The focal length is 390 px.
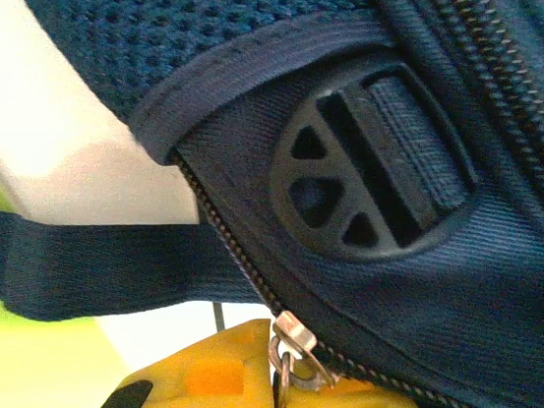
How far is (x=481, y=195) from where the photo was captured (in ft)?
0.252

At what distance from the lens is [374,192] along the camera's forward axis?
0.237 feet

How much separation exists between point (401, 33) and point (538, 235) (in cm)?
4.8

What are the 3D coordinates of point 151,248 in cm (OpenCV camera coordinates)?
(-3.6, 1.3, 11.4)

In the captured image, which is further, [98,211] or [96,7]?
[98,211]

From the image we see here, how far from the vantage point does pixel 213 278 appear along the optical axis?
11.8 centimetres

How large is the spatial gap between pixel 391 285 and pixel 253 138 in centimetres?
3.7

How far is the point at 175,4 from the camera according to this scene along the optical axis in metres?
0.074

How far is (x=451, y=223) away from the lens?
0.073 metres

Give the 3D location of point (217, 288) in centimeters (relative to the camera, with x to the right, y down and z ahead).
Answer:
(-1.6, 2.6, 11.8)

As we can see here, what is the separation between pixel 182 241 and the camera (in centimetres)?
11.7

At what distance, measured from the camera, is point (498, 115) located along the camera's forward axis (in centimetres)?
7.3

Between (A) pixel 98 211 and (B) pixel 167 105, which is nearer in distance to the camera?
(B) pixel 167 105

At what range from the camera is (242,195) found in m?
0.072

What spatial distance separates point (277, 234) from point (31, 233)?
0.078 m

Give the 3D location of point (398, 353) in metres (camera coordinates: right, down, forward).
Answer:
(0.021, 0.024, 0.064)

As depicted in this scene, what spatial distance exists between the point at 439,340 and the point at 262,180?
4.1cm

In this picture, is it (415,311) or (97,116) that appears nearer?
(415,311)

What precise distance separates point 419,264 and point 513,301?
21 millimetres

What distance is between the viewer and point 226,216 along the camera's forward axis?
73 millimetres

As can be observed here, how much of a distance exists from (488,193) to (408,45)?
3.3 cm
